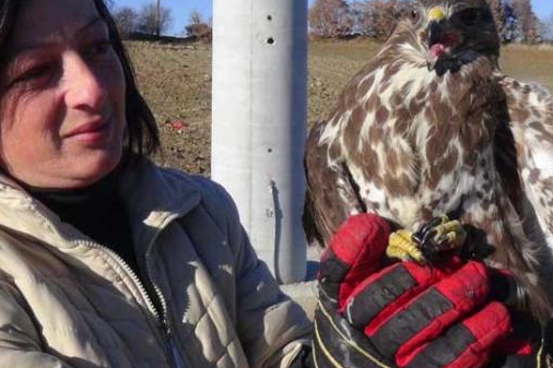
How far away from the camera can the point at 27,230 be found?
1633 mm

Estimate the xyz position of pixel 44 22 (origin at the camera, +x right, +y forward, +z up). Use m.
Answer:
(-0.53, 1.68, 0.37)

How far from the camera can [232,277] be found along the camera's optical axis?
2002mm

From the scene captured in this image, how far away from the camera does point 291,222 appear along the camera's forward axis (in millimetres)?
5005

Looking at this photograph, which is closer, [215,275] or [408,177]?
[215,275]

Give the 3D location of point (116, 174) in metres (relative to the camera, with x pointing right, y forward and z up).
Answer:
(-0.42, 1.94, 0.03)

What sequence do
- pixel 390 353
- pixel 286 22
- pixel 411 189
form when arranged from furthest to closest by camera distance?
pixel 286 22 > pixel 411 189 > pixel 390 353

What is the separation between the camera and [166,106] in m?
12.7

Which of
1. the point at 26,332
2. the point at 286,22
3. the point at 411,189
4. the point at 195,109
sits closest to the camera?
the point at 26,332

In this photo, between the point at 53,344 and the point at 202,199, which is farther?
the point at 202,199

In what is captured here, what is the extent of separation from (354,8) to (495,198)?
13.1ft

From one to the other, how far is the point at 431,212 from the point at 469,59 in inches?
27.6

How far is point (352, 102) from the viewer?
10.2 ft

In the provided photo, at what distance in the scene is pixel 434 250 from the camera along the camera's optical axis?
2.17m

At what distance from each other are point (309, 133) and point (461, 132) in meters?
0.71

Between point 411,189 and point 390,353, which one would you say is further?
point 411,189

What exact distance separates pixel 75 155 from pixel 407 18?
6.43 feet

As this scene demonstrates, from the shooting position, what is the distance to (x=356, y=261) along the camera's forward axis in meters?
1.90

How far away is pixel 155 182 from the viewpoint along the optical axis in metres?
1.95

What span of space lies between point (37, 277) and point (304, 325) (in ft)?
2.93

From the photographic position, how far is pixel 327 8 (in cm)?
934

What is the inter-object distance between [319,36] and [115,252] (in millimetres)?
10702

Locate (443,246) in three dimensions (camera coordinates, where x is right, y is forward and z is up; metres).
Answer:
(0.51, 2.27, -0.19)
